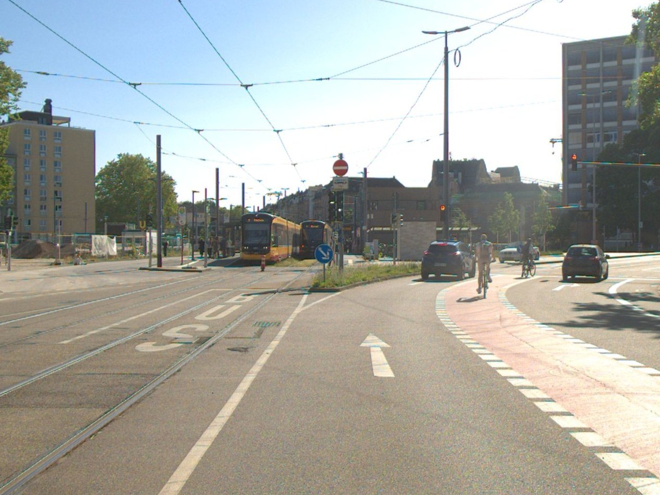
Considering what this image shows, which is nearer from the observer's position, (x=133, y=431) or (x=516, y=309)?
(x=133, y=431)

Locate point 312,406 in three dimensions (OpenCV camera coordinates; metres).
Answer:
(-0.17, 1.43, 7.93)

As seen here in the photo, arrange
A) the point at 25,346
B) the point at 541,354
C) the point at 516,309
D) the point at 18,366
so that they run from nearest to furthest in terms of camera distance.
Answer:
the point at 18,366, the point at 541,354, the point at 25,346, the point at 516,309

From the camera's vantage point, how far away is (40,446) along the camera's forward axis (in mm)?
6485

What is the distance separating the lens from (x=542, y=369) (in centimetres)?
1039

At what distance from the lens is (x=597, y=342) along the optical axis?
44.0 feet

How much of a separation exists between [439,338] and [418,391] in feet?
16.6

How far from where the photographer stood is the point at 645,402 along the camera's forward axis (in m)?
8.21

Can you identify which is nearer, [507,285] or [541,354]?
[541,354]

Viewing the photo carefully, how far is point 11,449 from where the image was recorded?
6.44 metres

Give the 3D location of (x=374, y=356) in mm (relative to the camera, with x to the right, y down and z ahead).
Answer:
(614, 1424, 11558)

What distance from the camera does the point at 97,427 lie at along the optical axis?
285 inches

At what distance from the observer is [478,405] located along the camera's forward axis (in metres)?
7.99

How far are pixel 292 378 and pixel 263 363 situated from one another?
126 centimetres

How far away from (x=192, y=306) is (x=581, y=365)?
11724 mm

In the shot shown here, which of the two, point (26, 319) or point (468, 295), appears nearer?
point (26, 319)

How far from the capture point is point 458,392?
8767 mm

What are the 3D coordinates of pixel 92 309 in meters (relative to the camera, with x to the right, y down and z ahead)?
(-5.54, 1.38, 20.02)

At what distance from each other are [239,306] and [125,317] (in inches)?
138

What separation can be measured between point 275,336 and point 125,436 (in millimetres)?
7195

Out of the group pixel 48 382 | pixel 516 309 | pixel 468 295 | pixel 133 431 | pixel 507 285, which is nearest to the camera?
pixel 133 431

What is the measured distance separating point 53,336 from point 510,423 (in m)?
9.17

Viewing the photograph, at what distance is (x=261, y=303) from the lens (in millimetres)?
21562
